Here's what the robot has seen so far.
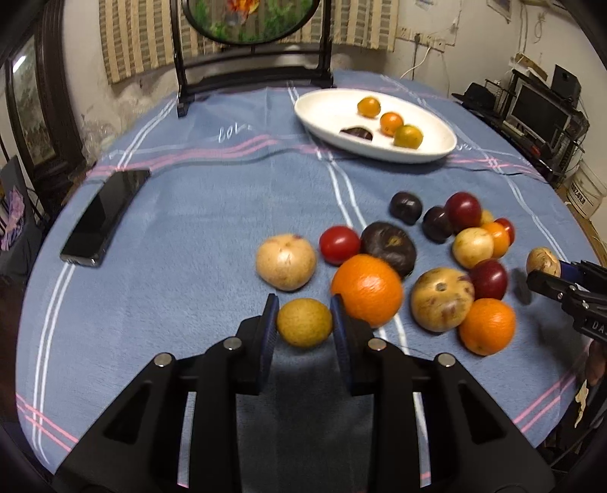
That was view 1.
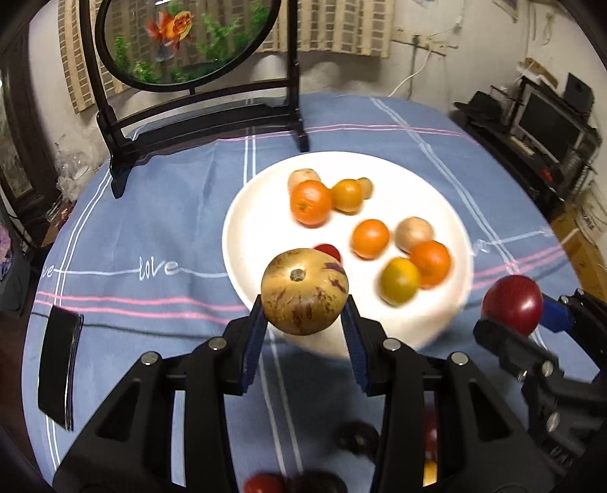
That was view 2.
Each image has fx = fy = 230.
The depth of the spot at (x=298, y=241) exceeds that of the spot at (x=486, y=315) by 15.4 cm.
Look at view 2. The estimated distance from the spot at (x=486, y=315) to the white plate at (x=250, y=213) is 22.7 cm.
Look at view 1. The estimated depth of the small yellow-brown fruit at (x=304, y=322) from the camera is 10.2 cm.
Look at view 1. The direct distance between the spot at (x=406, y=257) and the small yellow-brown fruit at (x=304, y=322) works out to 9.7 cm.
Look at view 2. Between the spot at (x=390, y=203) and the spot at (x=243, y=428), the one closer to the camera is the spot at (x=243, y=428).
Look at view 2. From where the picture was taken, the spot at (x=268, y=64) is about 76.5 cm away.
